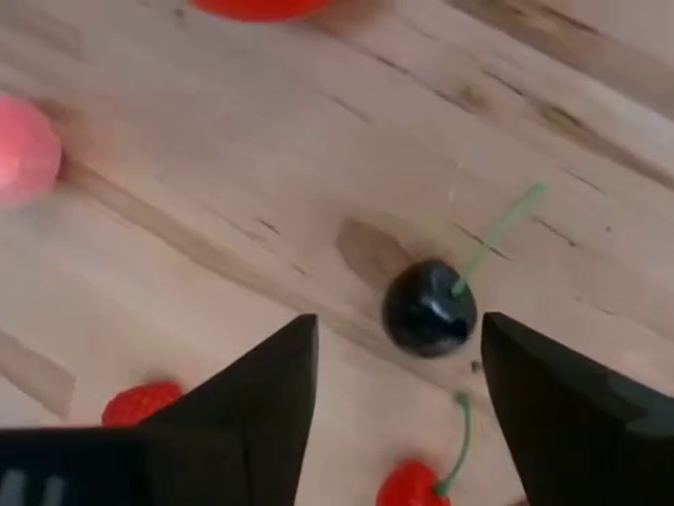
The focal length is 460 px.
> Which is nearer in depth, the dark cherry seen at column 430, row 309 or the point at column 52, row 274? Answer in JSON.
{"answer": "dark cherry seen at column 430, row 309"}
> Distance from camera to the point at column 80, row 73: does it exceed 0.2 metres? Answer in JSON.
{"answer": false}
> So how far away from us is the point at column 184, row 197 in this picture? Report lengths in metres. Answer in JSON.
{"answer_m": 0.142}
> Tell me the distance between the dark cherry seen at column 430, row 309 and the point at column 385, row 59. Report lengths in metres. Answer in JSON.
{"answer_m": 0.064}
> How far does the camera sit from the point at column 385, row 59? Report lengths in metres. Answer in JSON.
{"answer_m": 0.110}
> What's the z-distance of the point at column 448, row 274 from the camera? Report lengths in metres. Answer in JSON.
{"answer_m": 0.121}
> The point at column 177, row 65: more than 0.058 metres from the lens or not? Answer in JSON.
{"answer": true}
